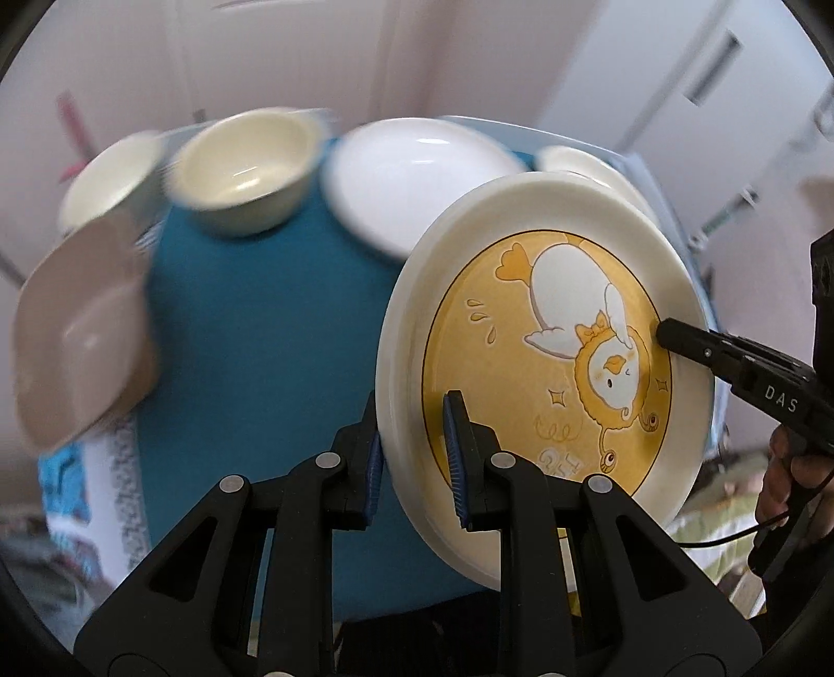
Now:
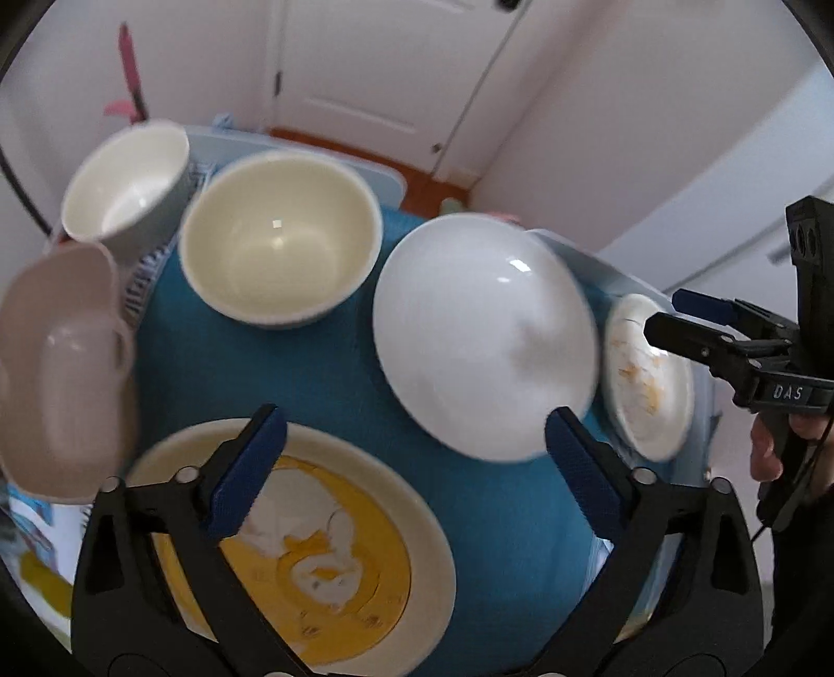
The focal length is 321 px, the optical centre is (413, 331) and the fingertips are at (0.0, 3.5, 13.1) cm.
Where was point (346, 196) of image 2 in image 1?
[286, 129]
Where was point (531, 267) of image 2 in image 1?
[448, 140]
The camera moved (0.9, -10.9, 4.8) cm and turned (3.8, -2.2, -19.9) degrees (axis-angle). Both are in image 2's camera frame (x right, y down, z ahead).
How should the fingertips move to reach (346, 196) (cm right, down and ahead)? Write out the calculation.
Same point in image 1: (286, 129)
Lens distortion: too large to triangulate
Depth ≈ 21.9 cm
Right of the camera ≈ -4.9 cm
Down from the camera ≈ -10.0 cm
From the fingertips = (right, down, depth) − fingertips = (-4.9, -10.0, 21.9) − (0.0, 3.5, 13.1) = (-4.9, -13.5, 8.8) cm
Is that point where the fingertips would close? no
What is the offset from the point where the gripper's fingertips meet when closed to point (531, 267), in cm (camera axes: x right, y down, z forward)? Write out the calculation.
Same point in image 1: (448, 140)
Lens distortion: too large to triangulate
Depth ≈ 29.4 cm
Right of the camera ≈ 11.6 cm
Down from the camera ≈ -6.3 cm
From the fingertips = (right, down, depth) − fingertips = (11.6, -6.3, 29.4) − (0.0, 3.5, 13.1) = (11.6, -9.8, 16.3) cm
Is that point where the fingertips would close? no
